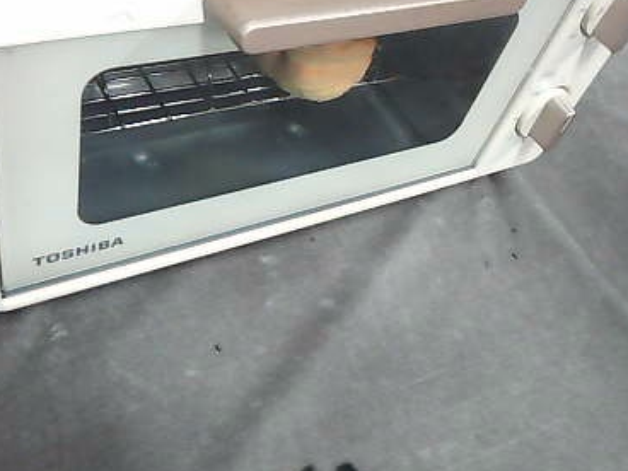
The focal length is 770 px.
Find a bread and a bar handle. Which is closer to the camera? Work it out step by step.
Bread: at (328, 67), depth: about 36.2 cm
Bar handle: at (362, 5), depth: about 28.0 cm
Compare the depths: 28.0 < 36.2
Closer to the camera: bar handle
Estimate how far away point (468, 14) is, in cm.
31.4
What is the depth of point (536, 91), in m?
0.46
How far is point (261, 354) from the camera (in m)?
0.41
